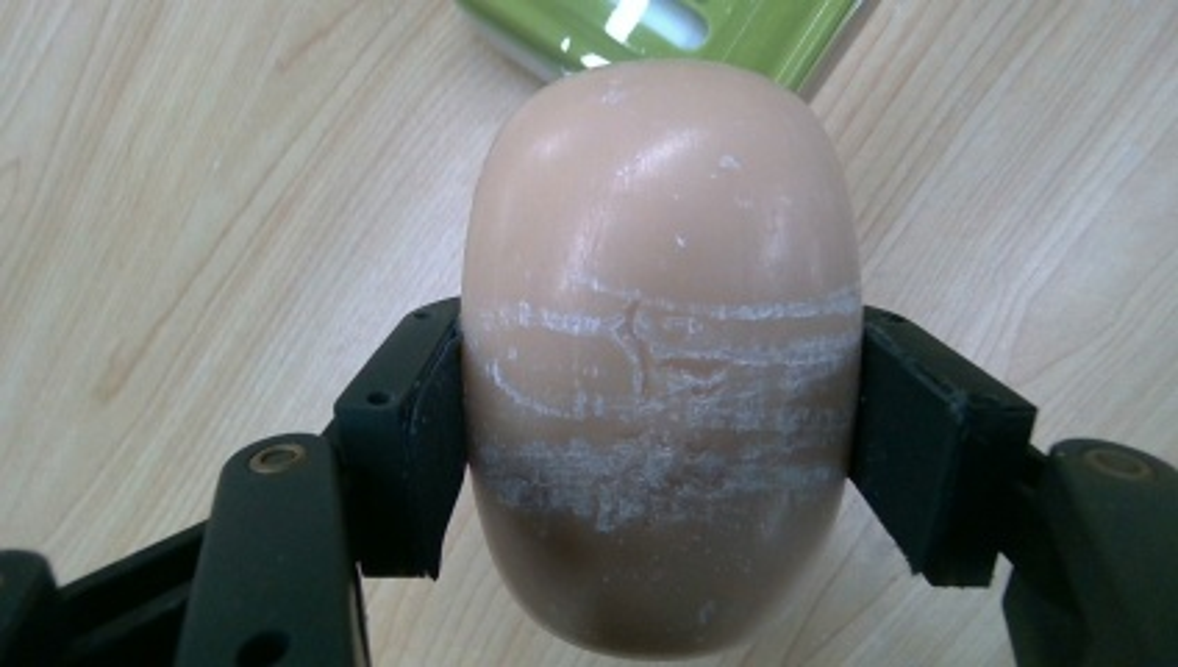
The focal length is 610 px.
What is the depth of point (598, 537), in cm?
7.4
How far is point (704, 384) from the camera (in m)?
0.068
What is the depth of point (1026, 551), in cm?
6.2
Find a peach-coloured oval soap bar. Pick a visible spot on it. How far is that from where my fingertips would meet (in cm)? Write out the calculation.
Where the fingertips would meet: at (643, 344), depth ≈ 11.2 cm
Peach-coloured oval soap bar: at (665, 312), depth ≈ 6.6 cm
Forward = object depth - fingertip depth = 6.6 - 11.2 = -4.6 cm
Right of the fingertips ≈ -0.2 cm
Down from the fingertips ≈ -0.4 cm
Straight-line distance = sqrt(forward^2 + right^2 + down^2) = sqrt((-4.6)^2 + (-0.2)^2 + (-0.4)^2) = 4.6 cm
